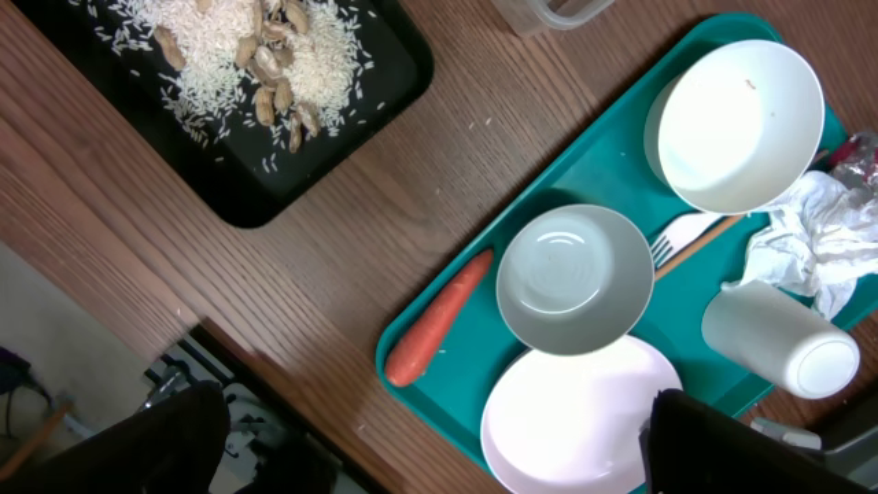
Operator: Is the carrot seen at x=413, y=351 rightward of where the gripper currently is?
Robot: No.
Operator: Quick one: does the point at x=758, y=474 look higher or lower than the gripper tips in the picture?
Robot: Lower.
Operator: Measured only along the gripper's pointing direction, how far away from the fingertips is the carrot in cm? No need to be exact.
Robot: 22
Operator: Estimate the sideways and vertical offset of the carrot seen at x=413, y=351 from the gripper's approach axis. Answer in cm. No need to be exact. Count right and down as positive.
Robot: (-2, 16)
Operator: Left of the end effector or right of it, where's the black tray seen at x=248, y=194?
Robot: left
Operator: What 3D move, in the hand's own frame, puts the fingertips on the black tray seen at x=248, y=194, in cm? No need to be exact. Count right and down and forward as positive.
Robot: (-15, 4, 26)
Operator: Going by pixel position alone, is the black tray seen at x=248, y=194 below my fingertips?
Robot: No.
